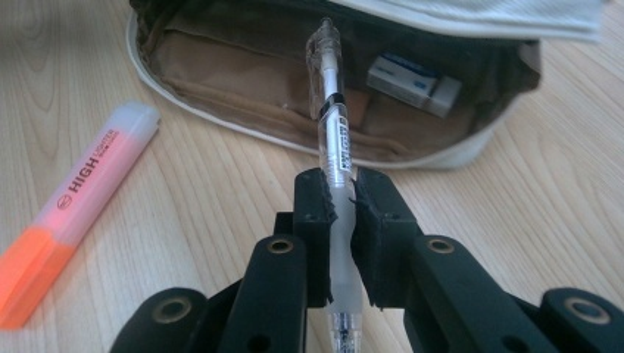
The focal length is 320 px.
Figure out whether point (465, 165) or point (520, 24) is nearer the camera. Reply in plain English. Of point (520, 24) and point (465, 165), nearest the camera position is point (520, 24).
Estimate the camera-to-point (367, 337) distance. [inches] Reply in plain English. The range from the camera to point (367, 337) is 5.0 inches.
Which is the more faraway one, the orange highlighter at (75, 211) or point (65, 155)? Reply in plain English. Of the orange highlighter at (75, 211) and point (65, 155), the one sitting further away is point (65, 155).
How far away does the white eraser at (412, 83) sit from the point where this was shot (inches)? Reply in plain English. The distance from the camera to the white eraser at (412, 83) is 6.1 inches.
